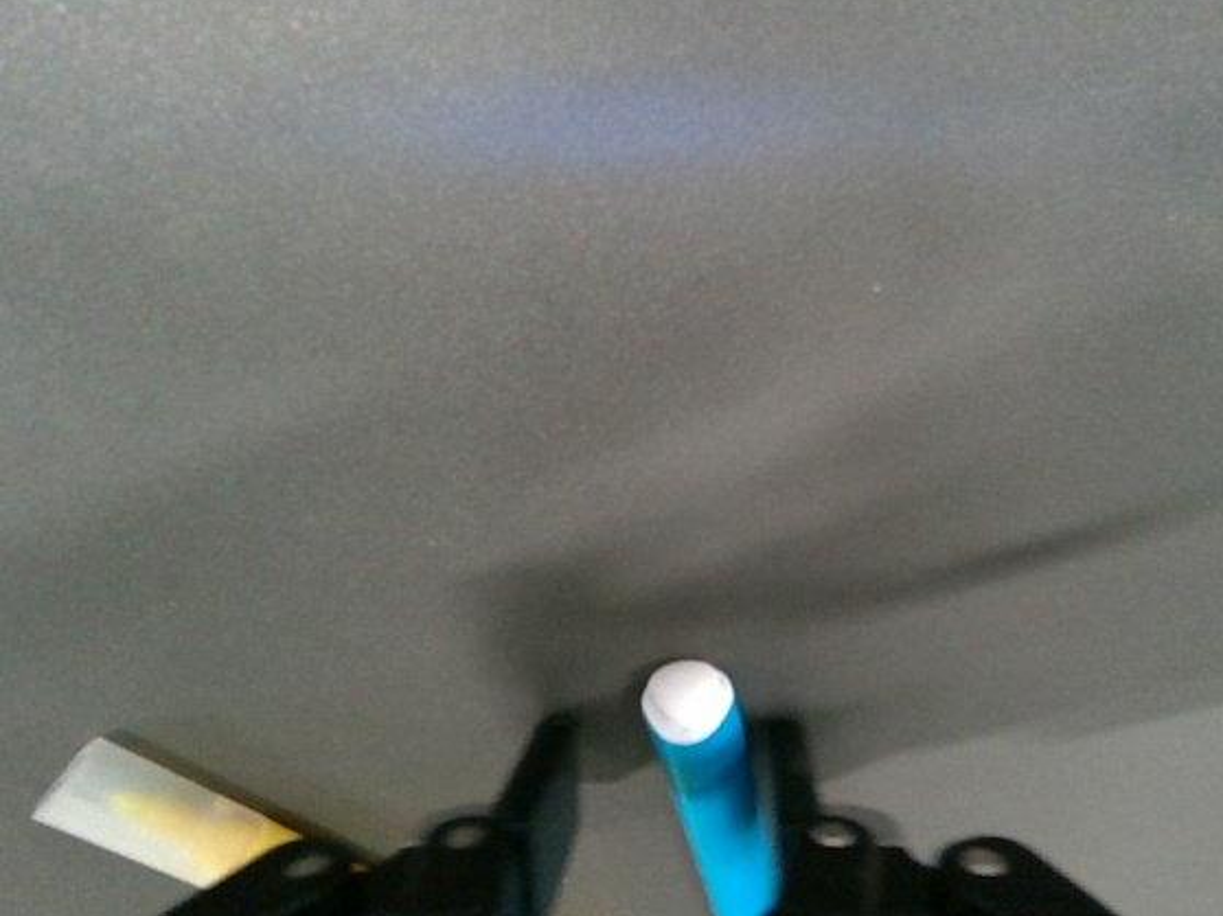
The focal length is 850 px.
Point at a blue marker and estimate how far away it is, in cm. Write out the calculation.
Pixel: (689, 697)
Opposite edges: (686, 830), (756, 806)
Size in pixels = sqrt((756 - 686)^2 + (830 - 806)^2) = 74 px
Real size: about 1.3 cm
Distance from the camera = focal length * real size / size in pixels = 850 * 1.3 / 74 = 14.9 cm
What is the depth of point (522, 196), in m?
0.094
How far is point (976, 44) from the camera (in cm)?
8.5
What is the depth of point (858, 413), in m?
0.111
